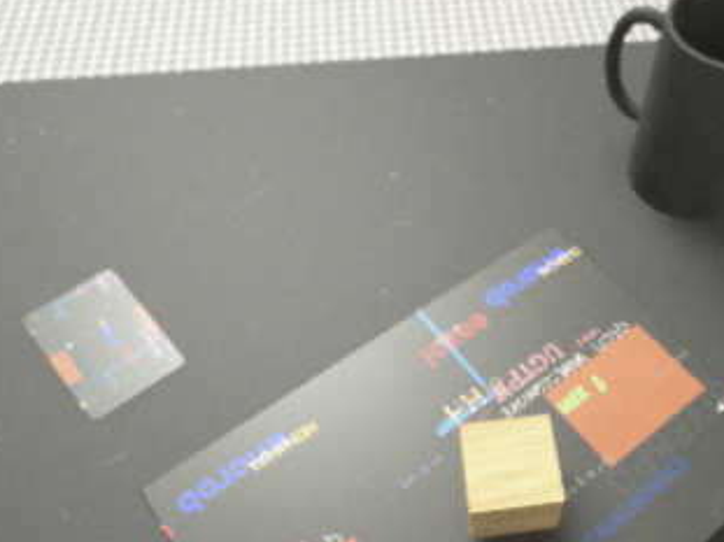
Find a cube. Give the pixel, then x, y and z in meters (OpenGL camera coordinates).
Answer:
[510, 475], at (0.056, -0.078, -0.259)

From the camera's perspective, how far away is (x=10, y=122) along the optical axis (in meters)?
0.553

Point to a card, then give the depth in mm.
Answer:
(103,343), 434 mm

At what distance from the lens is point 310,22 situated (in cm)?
199.4

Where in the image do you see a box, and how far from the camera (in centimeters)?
[380, 496], 29.9 centimeters

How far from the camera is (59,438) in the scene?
0.403 metres

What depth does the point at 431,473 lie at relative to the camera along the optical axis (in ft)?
0.988
